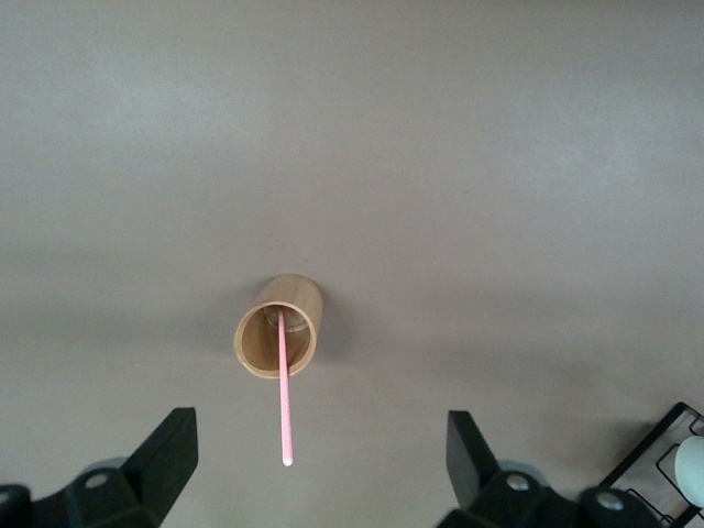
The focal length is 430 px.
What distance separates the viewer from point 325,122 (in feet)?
1.627

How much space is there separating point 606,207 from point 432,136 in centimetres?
23.3

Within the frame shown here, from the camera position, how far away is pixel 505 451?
585mm

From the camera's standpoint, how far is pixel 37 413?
564mm

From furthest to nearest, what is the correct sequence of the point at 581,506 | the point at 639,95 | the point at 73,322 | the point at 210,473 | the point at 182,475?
1. the point at 210,473
2. the point at 73,322
3. the point at 639,95
4. the point at 182,475
5. the point at 581,506

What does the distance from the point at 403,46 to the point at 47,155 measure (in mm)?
435

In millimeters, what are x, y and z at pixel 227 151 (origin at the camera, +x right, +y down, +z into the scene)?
(-150, -135, 501)

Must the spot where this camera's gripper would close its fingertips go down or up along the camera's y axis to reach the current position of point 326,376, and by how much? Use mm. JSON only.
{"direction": "down", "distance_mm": 86}

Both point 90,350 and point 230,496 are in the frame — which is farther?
point 230,496

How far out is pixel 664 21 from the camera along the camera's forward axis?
479 mm

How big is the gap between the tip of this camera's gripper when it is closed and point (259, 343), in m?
0.324

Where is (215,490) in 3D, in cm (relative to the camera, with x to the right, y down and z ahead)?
(-19.5, 31.5, 59.2)

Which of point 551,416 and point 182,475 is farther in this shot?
point 551,416

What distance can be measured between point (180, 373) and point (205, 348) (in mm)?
49

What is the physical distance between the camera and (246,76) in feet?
1.590

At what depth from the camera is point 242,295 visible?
1.760 ft

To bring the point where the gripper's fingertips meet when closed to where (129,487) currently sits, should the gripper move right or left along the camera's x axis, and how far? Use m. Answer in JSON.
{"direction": "left", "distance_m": 0.047}

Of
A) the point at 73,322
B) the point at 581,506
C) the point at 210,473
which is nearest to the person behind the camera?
the point at 581,506

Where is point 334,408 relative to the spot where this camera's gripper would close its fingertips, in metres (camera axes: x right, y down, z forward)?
(-0.015, 0.132, 0.405)

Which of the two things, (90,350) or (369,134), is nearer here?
(369,134)

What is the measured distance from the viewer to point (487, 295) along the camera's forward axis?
54.0 centimetres

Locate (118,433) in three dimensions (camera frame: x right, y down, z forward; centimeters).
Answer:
(-32.0, 22.8, 57.2)

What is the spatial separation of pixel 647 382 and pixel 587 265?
0.189 metres

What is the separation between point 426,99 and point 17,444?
2.295 feet

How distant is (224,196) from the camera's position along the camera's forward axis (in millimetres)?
511

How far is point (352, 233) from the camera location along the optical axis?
523 millimetres

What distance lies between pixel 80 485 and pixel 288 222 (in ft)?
1.408
